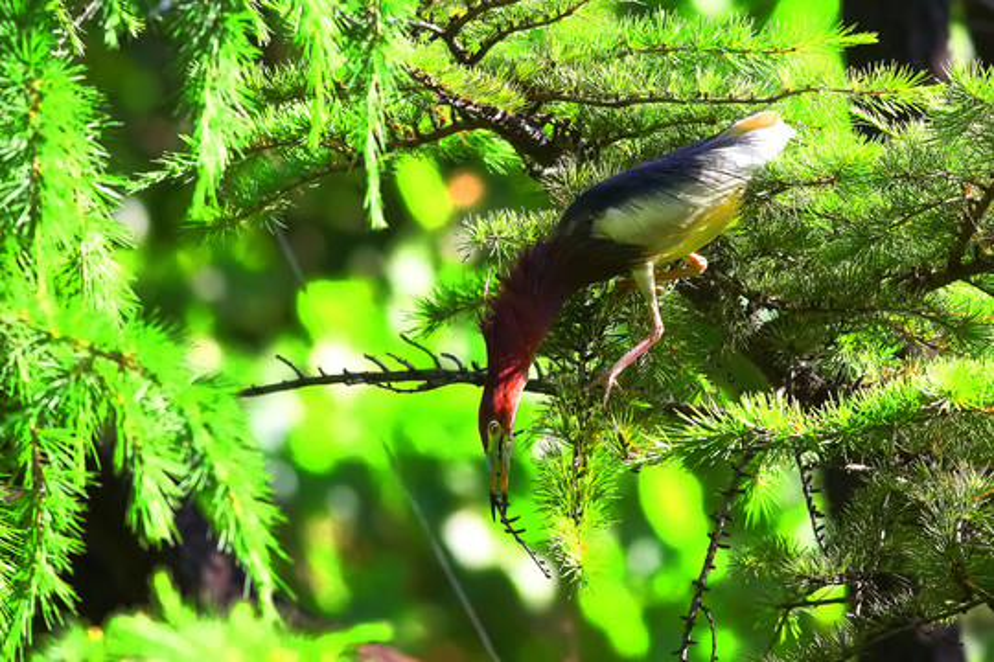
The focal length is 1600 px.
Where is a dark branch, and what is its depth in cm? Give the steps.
Pixel: (396, 376)
Endpoints: (238, 394), (547, 379)
Size in the image = sqrt((547 - 238)^2 + (394 - 379)^2) = 309 px
True size ≈ 25.4 cm
Distance from the camera = focal length * true size / size in the image = 1600 * 25.4 / 309 = 131.5 cm
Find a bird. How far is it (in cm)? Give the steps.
Pixel: (612, 251)
Endpoints: (479, 431), (766, 111)
Size in the image = sqrt((766 - 479)^2 + (431 - 111)^2) = 430 px
True size ≈ 32.1 cm
Distance from the camera = focal length * true size / size in the image = 1600 * 32.1 / 430 = 119.4 cm
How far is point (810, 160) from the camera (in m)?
1.197
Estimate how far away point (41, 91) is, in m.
0.833
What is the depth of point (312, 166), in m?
1.333
